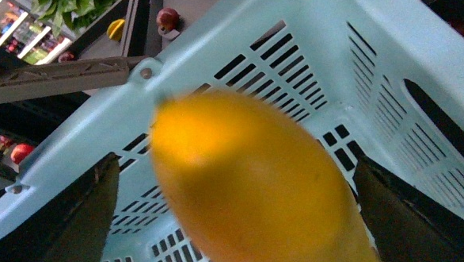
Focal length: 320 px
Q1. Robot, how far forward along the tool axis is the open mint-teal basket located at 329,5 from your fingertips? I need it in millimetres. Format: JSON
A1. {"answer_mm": 97}

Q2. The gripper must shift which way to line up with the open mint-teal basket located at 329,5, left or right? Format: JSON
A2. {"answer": "right"}

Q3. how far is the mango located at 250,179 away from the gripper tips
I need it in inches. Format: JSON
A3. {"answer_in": 0.3}

